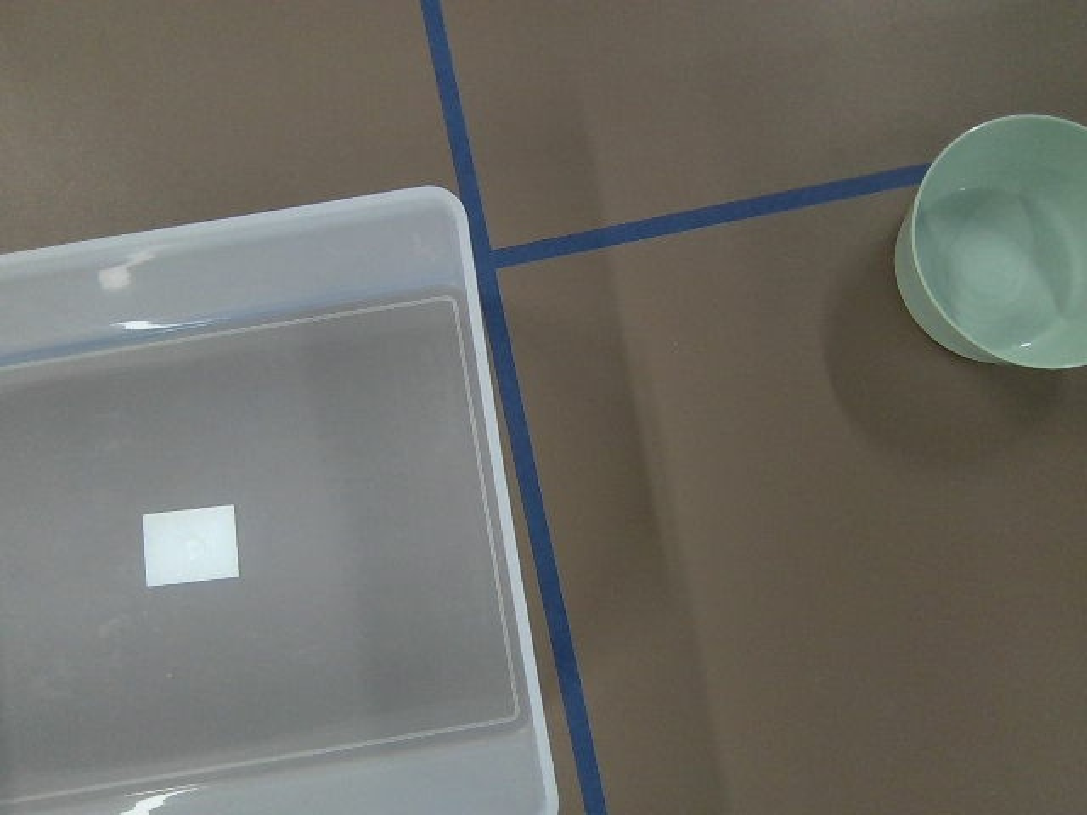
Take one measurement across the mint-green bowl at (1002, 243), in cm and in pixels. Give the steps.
Physical size ≈ 11.3 cm
Edge pixels: (990, 121), (990, 362)
Size in pixels = 362 - 121 = 241 px
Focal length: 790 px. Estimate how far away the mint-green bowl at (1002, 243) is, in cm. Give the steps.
Depth = focal length * physical size / size in pixels = 790 * 11.3 / 241 = 37.0 cm
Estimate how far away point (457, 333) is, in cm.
39.3
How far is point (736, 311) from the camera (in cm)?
39.5
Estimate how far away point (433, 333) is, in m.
0.39
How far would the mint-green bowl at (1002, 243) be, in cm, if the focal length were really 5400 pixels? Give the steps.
Depth = focal length * physical size / size in pixels = 5400 * 11.3 / 241 = 253.2 cm
